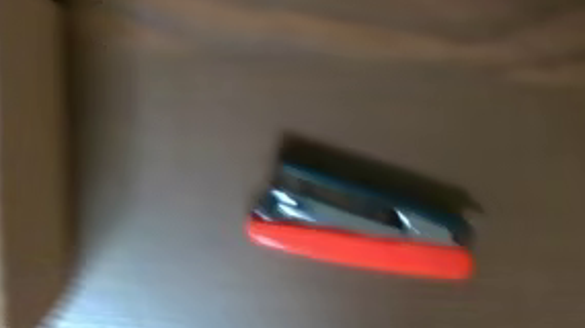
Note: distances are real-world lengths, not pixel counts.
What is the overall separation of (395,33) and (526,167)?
3.54 inches

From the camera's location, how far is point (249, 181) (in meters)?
0.308

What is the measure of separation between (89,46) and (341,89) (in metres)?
0.114

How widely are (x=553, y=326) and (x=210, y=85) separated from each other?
20.7cm

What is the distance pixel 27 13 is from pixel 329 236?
151 mm

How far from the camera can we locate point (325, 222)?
29.7cm

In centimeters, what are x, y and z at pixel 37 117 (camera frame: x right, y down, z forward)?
(-9.5, -1.7, 24.9)

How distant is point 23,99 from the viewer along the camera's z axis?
9.10 inches

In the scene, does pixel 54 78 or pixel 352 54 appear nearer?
pixel 54 78

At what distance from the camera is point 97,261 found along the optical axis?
0.305 metres

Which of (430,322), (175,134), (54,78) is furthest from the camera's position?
(430,322)

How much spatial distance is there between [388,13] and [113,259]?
16.9cm

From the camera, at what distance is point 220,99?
11.93 inches

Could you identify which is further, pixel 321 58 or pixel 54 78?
pixel 321 58

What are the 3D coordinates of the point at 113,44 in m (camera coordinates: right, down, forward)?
(-0.079, -0.052, 0.296)

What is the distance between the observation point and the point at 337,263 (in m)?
0.317

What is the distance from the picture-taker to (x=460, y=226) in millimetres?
307

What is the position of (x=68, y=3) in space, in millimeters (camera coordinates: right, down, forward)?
(-97, -69, 292)

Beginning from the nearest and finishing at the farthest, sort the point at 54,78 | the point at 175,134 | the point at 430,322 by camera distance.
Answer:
the point at 54,78 < the point at 175,134 < the point at 430,322

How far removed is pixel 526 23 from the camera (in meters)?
0.314

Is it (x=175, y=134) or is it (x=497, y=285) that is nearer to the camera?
(x=175, y=134)

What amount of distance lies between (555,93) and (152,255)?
0.668ft

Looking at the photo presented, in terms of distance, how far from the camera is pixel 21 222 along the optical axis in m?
0.224
